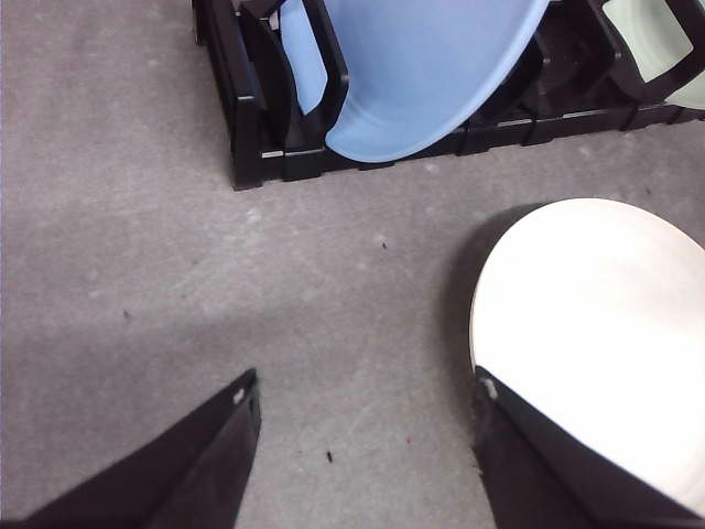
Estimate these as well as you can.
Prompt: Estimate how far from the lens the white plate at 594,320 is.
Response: 325 millimeters

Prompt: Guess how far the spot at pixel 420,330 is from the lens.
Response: 295 millimeters

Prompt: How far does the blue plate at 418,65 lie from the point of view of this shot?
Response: 275 millimeters

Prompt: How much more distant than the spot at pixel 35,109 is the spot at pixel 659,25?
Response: 99 millimeters

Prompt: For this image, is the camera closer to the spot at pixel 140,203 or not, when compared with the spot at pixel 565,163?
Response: Yes

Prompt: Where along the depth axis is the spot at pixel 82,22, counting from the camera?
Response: 314 millimeters

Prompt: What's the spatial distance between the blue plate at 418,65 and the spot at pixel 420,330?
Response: 149 millimeters

